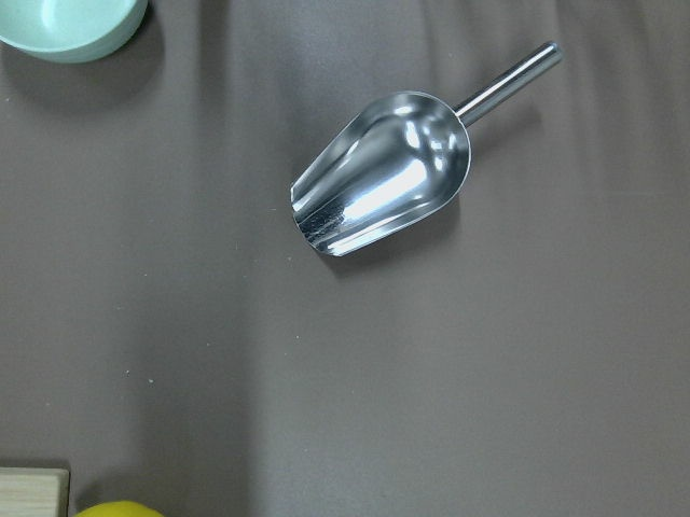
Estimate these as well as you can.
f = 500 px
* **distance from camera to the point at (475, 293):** 0.401 m
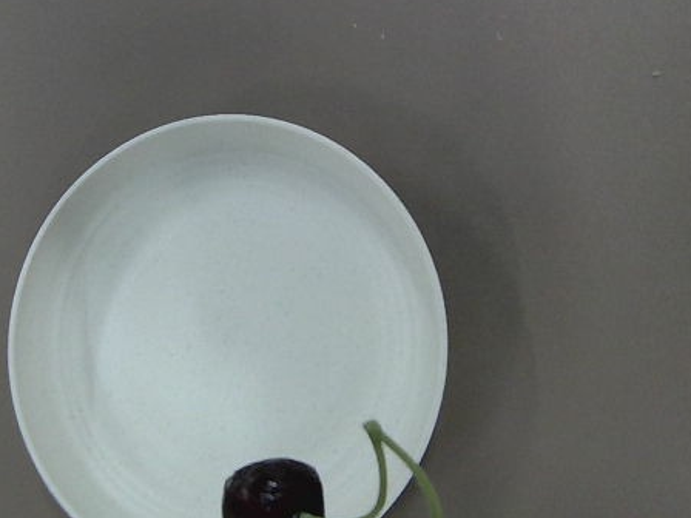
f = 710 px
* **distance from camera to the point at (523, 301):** 0.312 m
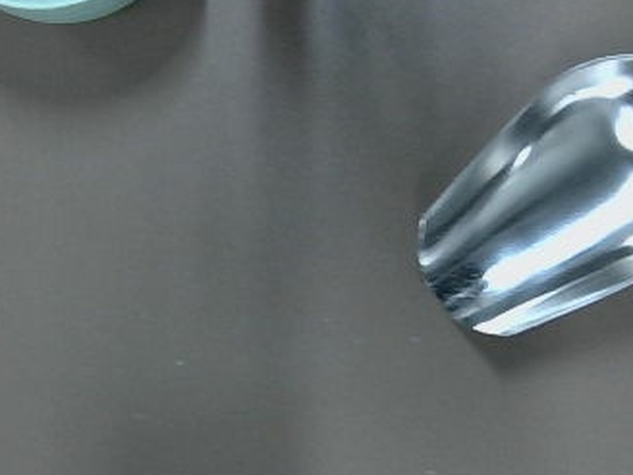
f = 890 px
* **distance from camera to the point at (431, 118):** 0.449 m
